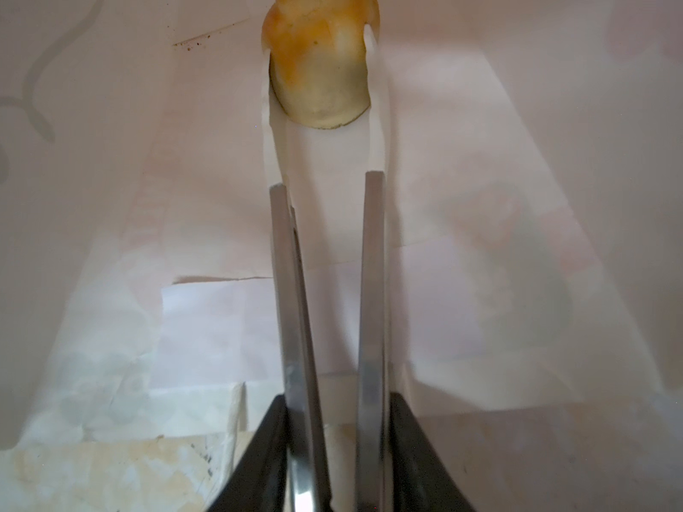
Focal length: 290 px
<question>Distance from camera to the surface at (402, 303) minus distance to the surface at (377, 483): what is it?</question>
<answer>4.3 cm more distance.</answer>
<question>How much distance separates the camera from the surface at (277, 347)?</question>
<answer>Roughly 13.0 cm from the viewpoint.</answer>
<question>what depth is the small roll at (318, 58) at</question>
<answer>I'd estimate 13.6 cm.</answer>
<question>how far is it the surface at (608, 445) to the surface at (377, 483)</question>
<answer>It's about 8.2 cm.</answer>
